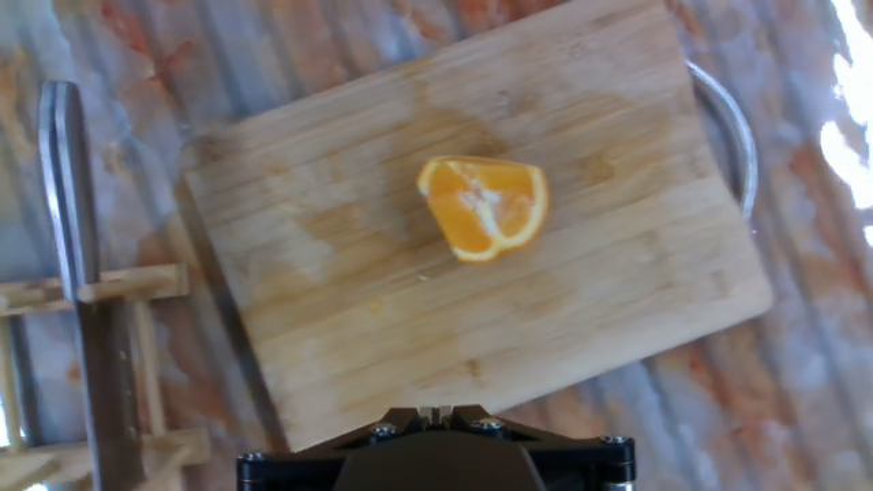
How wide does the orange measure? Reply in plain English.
I'd say 7.1 cm.
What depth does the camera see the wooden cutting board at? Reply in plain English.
Somewhere near 40.2 cm.
